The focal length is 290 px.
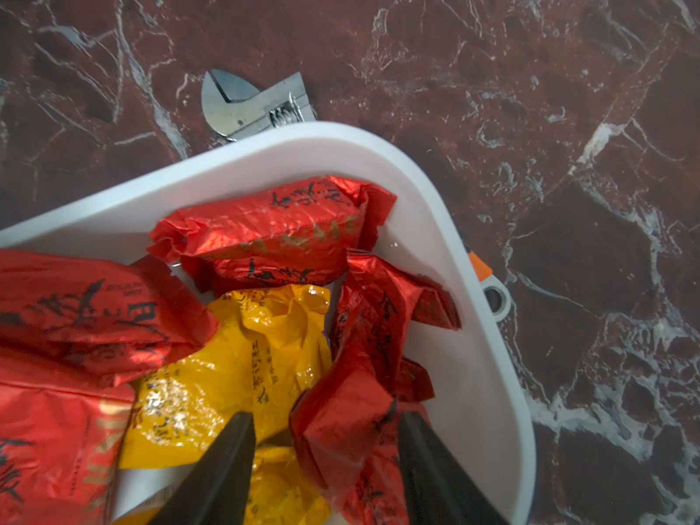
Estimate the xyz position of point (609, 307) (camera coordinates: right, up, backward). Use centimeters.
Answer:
(16.1, -2.6, -20.0)

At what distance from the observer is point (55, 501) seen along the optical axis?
10.6 centimetres

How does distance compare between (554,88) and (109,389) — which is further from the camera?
(554,88)

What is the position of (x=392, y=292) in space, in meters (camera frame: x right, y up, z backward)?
(0.016, -0.011, -0.120)

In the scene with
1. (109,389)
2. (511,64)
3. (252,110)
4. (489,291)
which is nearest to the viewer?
(109,389)

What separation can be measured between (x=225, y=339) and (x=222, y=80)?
0.411ft

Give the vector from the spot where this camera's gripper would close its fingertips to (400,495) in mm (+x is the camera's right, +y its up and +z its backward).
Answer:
(26, -29, -14)

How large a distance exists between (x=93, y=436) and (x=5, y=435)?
0.028 m

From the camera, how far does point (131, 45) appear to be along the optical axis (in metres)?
0.152

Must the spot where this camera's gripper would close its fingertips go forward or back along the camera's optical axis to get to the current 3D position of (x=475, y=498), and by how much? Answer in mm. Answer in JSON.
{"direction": "back", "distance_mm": 31}

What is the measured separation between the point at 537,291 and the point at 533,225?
0.038 meters

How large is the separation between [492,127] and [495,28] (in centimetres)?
6.2

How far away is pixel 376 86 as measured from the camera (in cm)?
17.9

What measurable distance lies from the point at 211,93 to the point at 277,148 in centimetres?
8.0

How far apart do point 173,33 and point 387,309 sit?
0.184 meters

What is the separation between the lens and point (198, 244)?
10.4 cm

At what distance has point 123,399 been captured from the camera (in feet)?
0.344

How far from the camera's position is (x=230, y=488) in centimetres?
7.2

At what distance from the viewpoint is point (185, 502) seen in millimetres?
58

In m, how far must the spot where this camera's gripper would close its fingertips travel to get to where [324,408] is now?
0.009

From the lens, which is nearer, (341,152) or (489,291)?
(341,152)

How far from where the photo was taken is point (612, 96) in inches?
8.30

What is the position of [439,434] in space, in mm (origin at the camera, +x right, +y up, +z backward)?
(43, -78, -148)

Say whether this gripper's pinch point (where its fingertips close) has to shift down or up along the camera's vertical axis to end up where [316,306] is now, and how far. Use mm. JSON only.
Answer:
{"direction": "up", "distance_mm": 30}

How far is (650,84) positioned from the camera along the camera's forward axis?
0.714ft

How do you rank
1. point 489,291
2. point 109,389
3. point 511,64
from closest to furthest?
point 109,389
point 489,291
point 511,64

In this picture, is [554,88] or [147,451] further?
[554,88]
